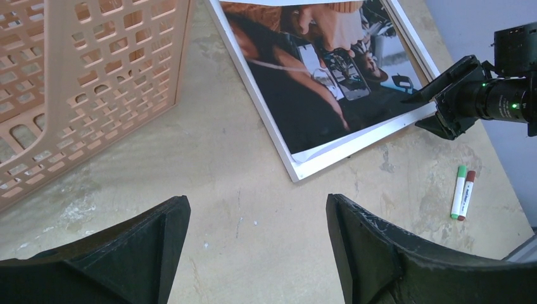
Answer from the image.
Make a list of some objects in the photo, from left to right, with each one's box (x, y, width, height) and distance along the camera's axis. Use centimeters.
1. beige plastic basket: [0, 0, 193, 210], 19.3 cm
2. green marker: [451, 165, 16, 54], 52.0 cm
3. red marker: [457, 171, 19, 50], 56.6 cm

